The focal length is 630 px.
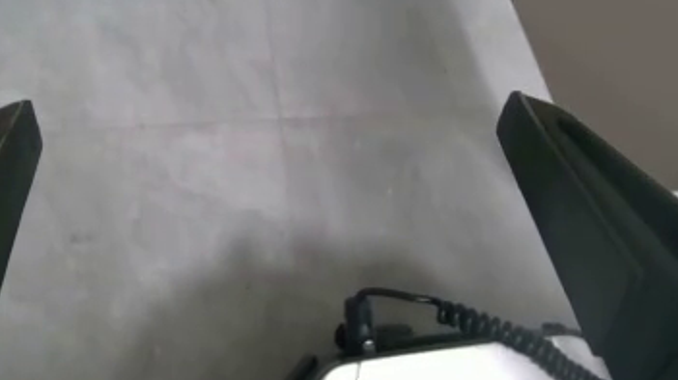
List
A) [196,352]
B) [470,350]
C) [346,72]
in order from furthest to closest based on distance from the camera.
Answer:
[346,72] > [196,352] > [470,350]

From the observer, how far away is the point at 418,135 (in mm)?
843

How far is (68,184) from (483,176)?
20.53 inches

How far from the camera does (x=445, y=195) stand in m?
0.836

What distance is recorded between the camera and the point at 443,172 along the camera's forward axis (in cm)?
84.2

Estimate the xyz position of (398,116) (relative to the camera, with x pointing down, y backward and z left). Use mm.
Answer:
(-96, -841, -73)

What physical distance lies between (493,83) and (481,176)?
0.432 ft

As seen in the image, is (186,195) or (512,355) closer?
(512,355)

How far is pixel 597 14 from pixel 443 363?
1.232 ft

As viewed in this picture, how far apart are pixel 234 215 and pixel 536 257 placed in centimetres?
38.5

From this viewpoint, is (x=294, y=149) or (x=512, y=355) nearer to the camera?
(x=512, y=355)

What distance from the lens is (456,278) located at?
0.820m

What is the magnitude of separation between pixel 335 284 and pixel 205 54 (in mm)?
326

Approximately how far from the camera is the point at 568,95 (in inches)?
28.07

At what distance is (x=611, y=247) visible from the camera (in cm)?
10.2

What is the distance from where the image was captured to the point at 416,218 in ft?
2.690

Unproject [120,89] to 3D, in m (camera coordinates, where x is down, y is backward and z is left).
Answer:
(-0.123, -0.740, 0.269)

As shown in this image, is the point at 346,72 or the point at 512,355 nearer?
the point at 512,355

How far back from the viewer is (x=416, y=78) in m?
0.857

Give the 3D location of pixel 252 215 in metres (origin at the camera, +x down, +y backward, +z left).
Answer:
(0.030, -0.762, 0.107)

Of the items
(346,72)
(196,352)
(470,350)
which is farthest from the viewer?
(346,72)

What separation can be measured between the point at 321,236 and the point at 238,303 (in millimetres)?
129

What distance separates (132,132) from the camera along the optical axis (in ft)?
2.422
